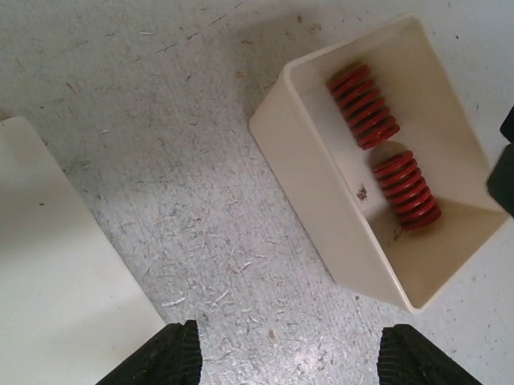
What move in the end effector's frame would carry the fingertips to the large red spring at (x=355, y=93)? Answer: right: 4.0 cm / up: 3.0 cm / forward: 19.8 cm
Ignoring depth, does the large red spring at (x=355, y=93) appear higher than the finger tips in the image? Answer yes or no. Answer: yes
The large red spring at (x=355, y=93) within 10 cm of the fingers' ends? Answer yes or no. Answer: no
